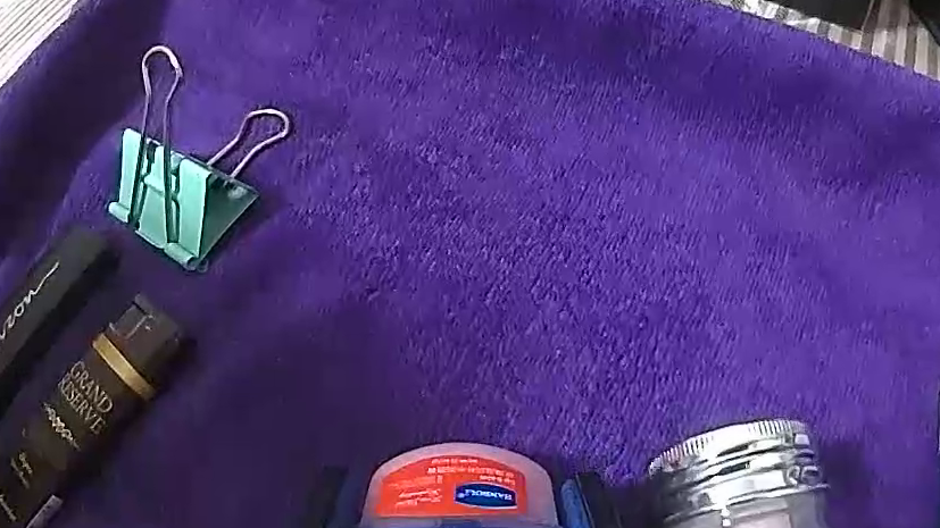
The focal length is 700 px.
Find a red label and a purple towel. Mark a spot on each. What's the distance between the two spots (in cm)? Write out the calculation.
Red label: pixel (441, 482), depth ~ 11.3 cm
Purple towel: pixel (567, 215), depth ~ 16.4 cm
Gap across the image ~ 5.9 cm
Depth gap = 16.4 - 11.3 = 5.1 cm
Distance = sqrt(gap across the image**2 + depth gap**2) = sqrt(5.9**2 + 5.1**2) = 7.8 cm
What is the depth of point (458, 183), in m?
0.17
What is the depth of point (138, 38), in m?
0.21
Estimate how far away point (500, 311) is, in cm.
15.4
